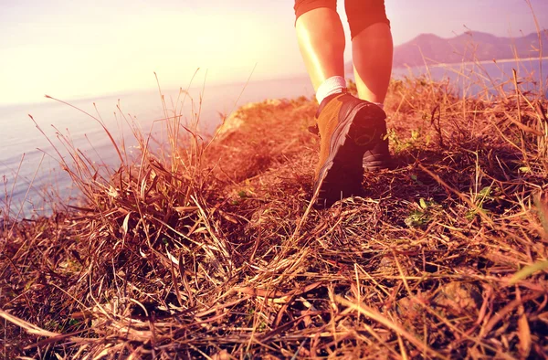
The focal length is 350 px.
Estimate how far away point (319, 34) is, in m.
0.939
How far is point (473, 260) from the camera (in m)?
0.627
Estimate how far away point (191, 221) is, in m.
0.883
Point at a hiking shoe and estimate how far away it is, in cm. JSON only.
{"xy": [347, 146], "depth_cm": 77.3}
